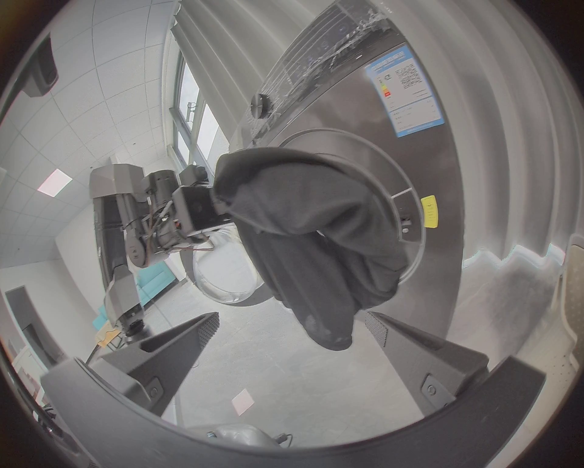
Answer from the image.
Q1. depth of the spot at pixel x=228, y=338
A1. 0.824 metres

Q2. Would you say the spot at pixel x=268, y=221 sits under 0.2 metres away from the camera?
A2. Yes

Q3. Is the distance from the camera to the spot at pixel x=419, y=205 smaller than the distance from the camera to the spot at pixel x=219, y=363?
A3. Yes

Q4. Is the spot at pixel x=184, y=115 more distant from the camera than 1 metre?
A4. Yes

